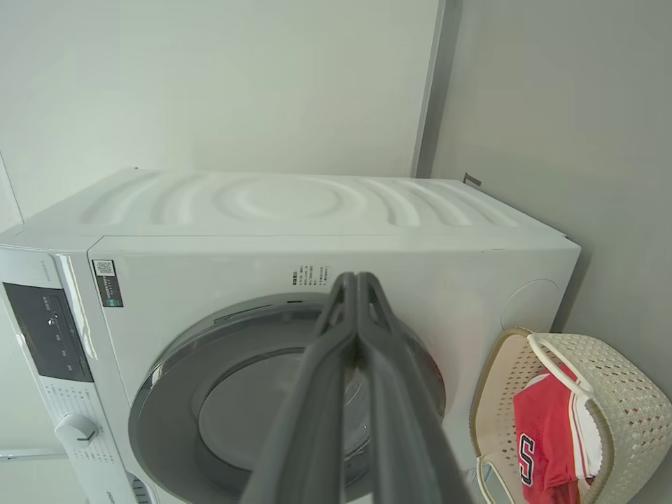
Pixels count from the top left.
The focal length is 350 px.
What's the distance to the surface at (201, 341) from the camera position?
43.3 cm or so.
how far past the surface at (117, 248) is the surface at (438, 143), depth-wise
The gap is 59.8 cm.
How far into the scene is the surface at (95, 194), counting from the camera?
Roughly 61.3 cm from the viewpoint.
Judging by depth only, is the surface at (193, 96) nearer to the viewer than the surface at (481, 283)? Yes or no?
no
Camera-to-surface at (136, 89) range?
Somewhere near 87.1 cm.
